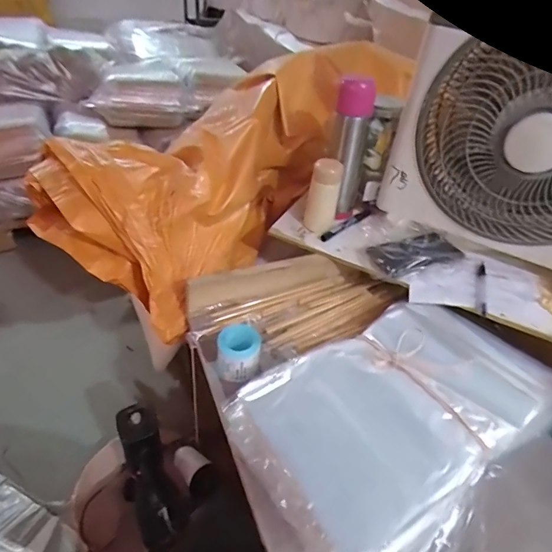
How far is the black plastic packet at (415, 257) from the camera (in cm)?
69.2
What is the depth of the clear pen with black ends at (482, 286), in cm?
66.5
